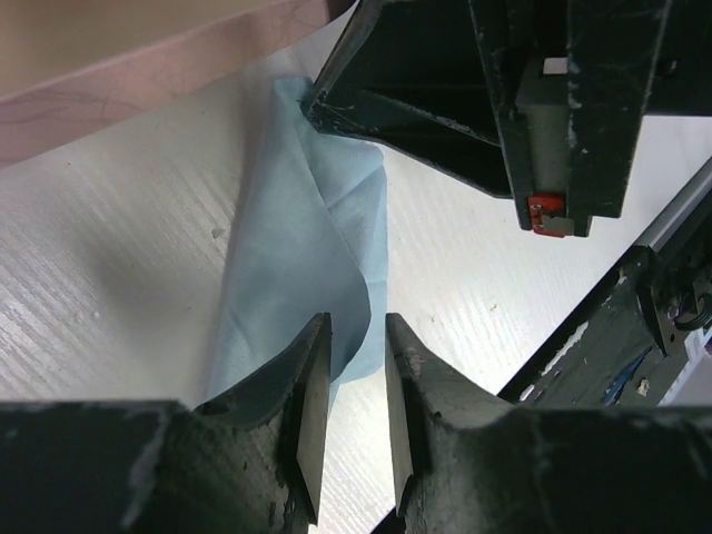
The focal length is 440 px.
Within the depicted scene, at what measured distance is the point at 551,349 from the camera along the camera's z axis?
0.25 metres

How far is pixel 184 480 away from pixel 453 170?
0.11 m

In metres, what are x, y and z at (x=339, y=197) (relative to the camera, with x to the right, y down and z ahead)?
(-0.009, -0.026, 0.163)

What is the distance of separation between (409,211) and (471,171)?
0.202ft

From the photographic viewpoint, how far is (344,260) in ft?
0.55

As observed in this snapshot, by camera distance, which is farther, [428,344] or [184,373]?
[428,344]

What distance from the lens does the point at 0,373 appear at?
0.12m

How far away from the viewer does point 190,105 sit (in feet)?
0.45

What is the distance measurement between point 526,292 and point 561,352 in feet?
0.16

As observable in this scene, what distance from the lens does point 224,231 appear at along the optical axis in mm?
146

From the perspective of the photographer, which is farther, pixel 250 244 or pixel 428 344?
pixel 428 344

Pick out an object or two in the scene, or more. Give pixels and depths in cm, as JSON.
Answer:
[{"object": "crumpled pale-blue cloth", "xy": [302, 256], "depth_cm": 16.0}]

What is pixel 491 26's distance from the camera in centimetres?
6.9

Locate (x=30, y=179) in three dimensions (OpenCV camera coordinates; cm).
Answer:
(-9.1, -2.4, 11.8)

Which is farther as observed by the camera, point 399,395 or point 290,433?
point 399,395

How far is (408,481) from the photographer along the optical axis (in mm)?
77

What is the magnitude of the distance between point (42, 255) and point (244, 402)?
3.45 inches

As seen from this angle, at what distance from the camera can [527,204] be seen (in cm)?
9.9
